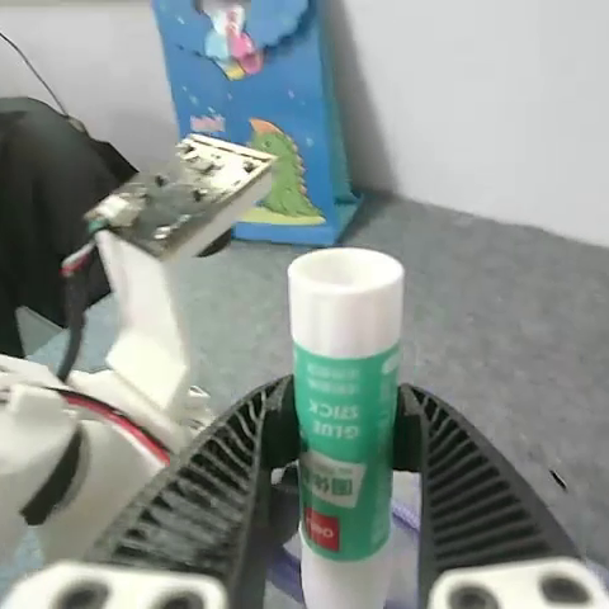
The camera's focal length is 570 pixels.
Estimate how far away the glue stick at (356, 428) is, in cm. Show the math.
Physical size ≈ 2.0 cm
Edges: (298, 428), (393, 428)
Apparent size = 393 − 298 = 95 px
Distance from the camera = focal length × physical size ÷ apparent size = 570 × 2.0 ÷ 95 = 12.0 cm
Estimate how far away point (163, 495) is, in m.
0.088
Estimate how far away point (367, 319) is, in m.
0.105
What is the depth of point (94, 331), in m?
0.616
